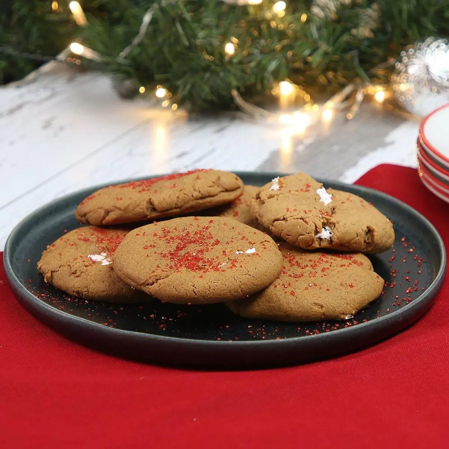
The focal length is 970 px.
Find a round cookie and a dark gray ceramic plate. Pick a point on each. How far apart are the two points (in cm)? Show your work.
Round cookie: pixel (197, 260), depth ≈ 49.1 cm
Dark gray ceramic plate: pixel (214, 320), depth ≈ 49.3 cm
Difference in the image plane ≈ 3.2 cm
Depth difference = 49.3 − 49.1 = 0.2 cm
Distance = √(difference in the image plane² + depth difference²) = √(3.2² + 0.2²) = 3.2 cm
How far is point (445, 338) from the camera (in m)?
0.48
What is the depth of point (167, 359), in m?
0.47
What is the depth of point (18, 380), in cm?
46.3
